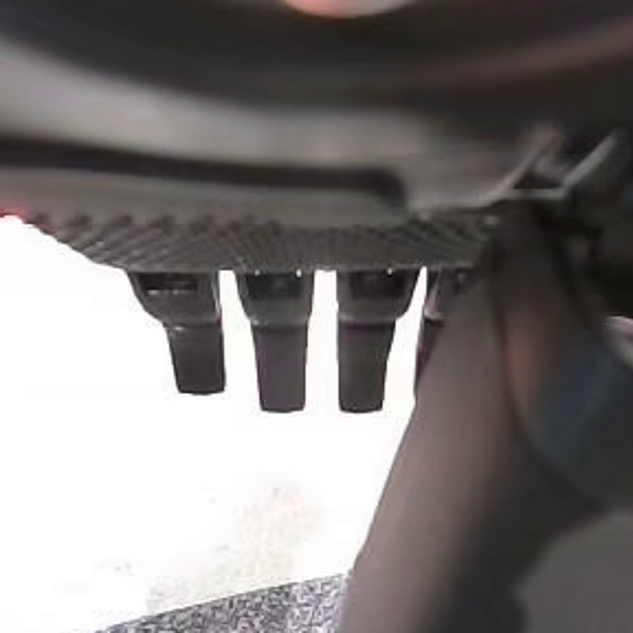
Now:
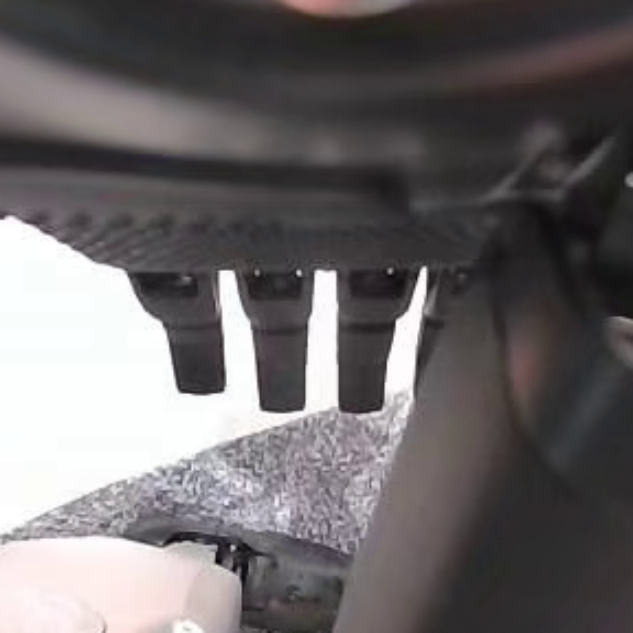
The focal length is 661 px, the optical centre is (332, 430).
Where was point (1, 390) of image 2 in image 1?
out of view
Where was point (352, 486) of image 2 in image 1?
out of view
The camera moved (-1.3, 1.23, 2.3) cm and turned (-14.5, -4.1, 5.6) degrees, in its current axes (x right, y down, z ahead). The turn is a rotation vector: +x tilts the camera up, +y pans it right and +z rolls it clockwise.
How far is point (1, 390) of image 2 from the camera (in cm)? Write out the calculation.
Match in image 1: out of view, so can't triangulate
Estimated depth ≈ 51.0 cm
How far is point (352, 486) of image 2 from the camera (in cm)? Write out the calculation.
Match in image 1: out of view, so can't triangulate
Estimated depth ≈ 52.3 cm
